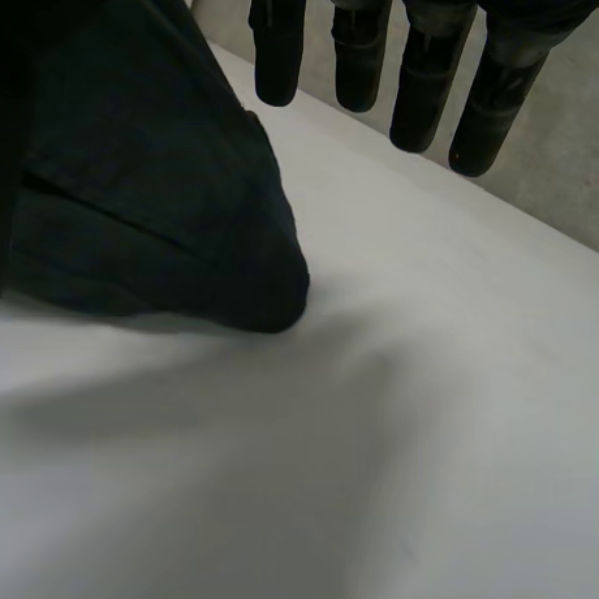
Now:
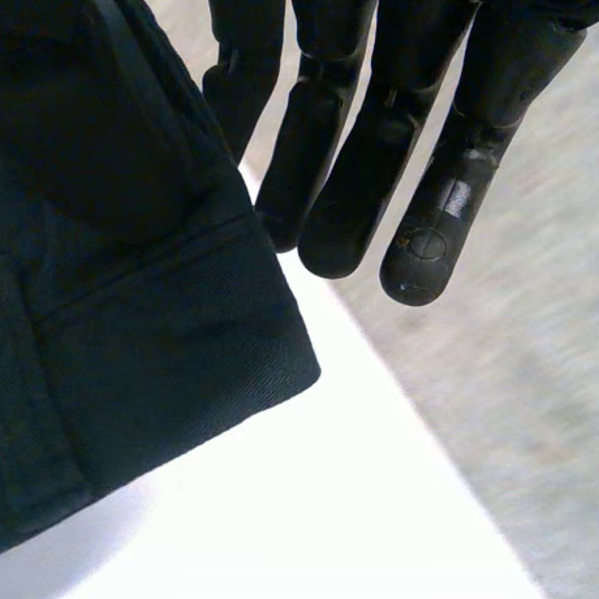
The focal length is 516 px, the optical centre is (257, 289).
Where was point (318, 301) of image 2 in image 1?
[552, 240]
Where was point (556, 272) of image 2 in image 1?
out of view
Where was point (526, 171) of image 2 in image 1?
out of view
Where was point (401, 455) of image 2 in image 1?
out of view
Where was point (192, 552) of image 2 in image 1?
[592, 581]
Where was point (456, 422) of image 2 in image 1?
out of view
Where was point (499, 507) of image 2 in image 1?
out of view
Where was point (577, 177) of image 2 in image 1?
out of view
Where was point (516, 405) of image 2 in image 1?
out of view
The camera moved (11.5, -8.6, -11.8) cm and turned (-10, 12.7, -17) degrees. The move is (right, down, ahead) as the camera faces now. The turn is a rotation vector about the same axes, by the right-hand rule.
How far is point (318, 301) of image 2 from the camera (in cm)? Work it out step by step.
Same point in image 1: (552, 240)
Lens distortion: small
Without the rotation = (552, 240) rotated by (10, -12.7, 17) degrees = (434, 224)
Disparity in x = 434 - 318 = 116 px
Pixels from centre = 434 - 257 = 177 px
Depth = (focal length · move right - pixels from centre · move ahead) / disparity = (516 · 11.5 - 177 · (-11.8)) / 116 = (5934 - (-2088.6)) / 116 = 8022.6 / 116 = 69.2 cm
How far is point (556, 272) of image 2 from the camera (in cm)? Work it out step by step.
Same point in image 1: out of view, so can't triangulate
Estimated depth ≈ 57.0 cm
